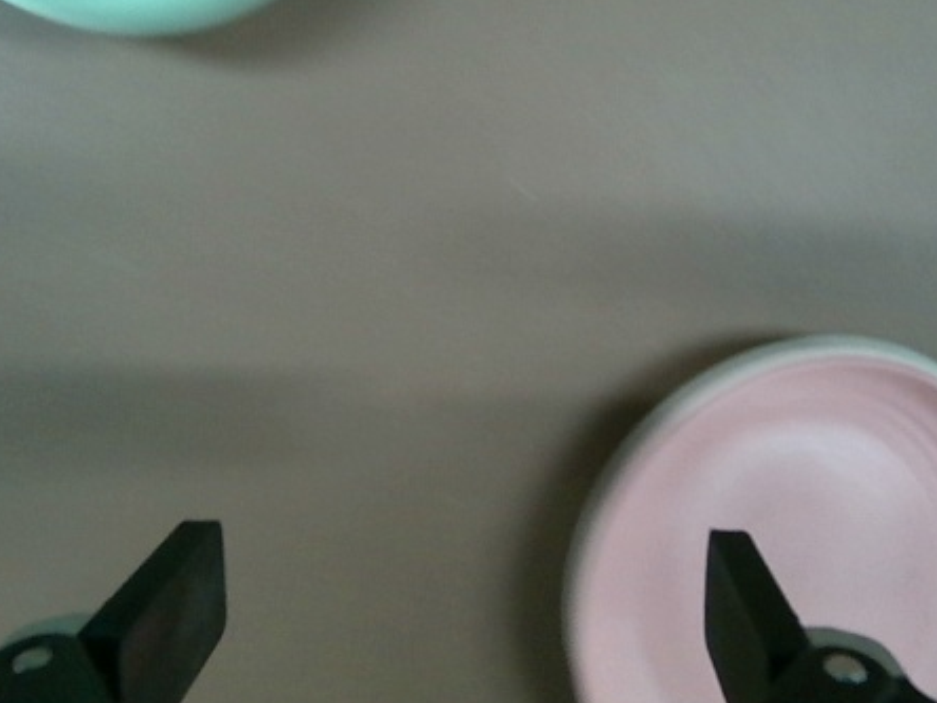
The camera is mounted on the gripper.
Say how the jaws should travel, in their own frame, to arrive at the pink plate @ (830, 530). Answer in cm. right by 13.2; down by 5.5; forward by 14.9
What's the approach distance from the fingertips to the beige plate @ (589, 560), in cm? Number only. 11.9
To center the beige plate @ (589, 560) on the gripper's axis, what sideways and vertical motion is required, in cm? right by 3.6; down by 5.3
